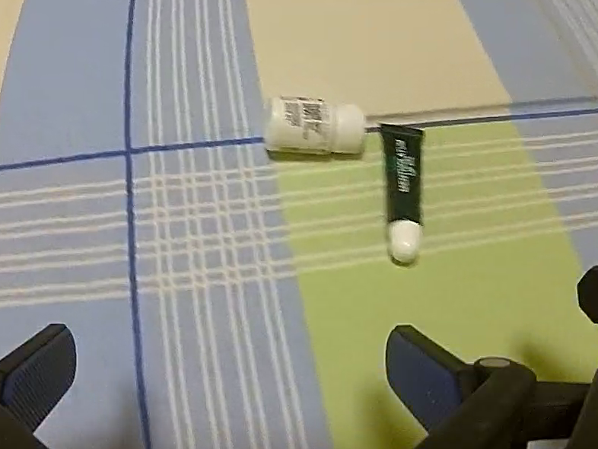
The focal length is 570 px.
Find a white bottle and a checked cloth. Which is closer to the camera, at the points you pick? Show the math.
White bottle: pixel (313, 126), depth ≈ 26.5 cm
Checked cloth: pixel (319, 16), depth ≈ 33.2 cm
Depths: 26.5 < 33.2
Closer: white bottle
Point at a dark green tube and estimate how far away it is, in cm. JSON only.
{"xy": [403, 187], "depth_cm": 25.9}
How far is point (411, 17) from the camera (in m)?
0.334
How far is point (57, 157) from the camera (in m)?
0.280
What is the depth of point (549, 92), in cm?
30.4
